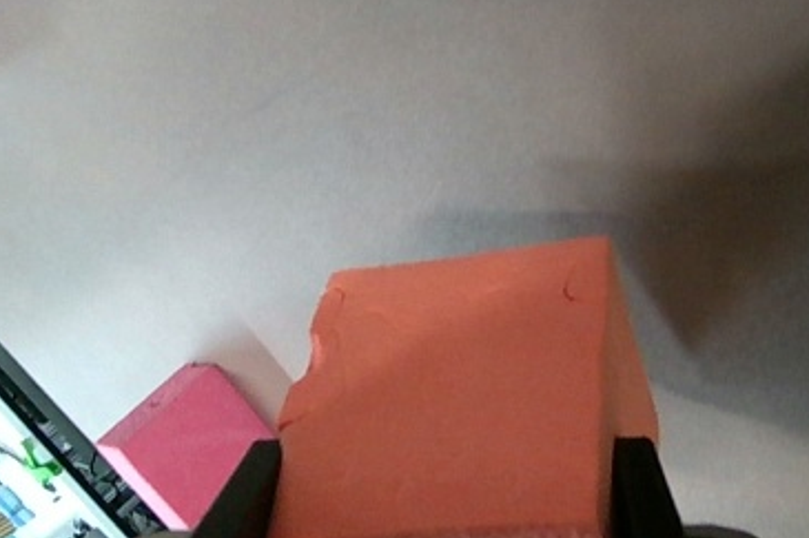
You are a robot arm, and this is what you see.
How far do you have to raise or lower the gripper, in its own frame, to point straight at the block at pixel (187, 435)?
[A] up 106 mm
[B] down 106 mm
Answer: [B] down 106 mm
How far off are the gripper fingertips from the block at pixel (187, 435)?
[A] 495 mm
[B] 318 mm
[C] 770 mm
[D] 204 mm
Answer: [B] 318 mm
